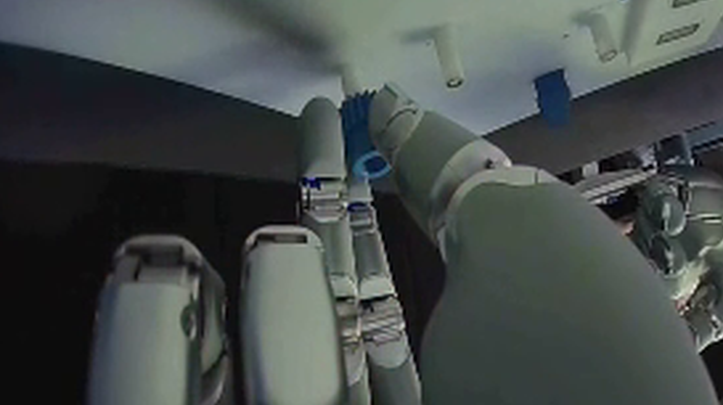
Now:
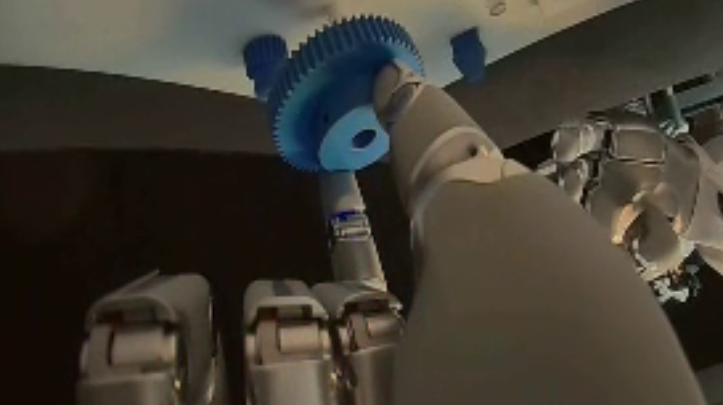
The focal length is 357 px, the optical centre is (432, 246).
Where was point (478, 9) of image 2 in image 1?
[581, 51]
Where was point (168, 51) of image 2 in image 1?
[237, 55]
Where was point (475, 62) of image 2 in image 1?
[559, 102]
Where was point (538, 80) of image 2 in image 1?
[588, 122]
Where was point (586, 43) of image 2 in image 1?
[644, 88]
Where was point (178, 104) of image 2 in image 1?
[227, 122]
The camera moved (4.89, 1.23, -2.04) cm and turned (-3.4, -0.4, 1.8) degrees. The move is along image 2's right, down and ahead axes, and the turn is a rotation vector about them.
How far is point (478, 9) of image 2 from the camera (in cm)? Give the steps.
Same point in image 1: (581, 51)
Lens distortion: too large to triangulate
Estimated depth ≈ 19.0 cm
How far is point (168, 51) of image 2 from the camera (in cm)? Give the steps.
Same point in image 1: (237, 55)
Lens distortion: too large to triangulate
Estimated depth ≈ 12.3 cm
